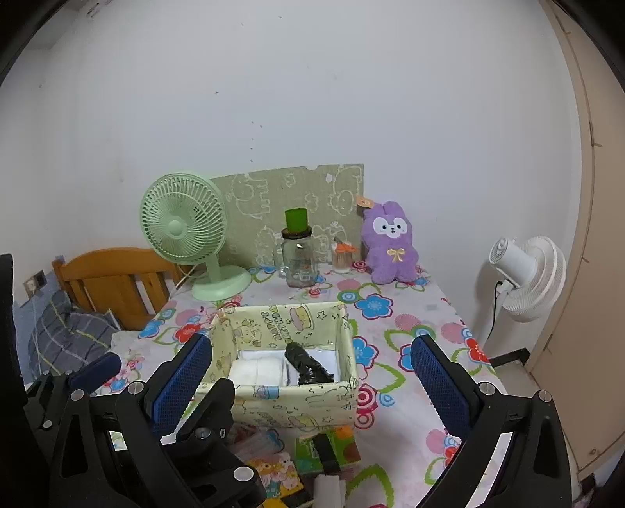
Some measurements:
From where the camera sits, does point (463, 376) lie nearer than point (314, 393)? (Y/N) Y.
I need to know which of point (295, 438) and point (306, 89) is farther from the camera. point (306, 89)
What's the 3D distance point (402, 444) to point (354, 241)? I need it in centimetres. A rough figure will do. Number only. 55
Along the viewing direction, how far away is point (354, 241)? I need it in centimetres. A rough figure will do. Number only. 69
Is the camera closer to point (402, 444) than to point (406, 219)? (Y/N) Y.
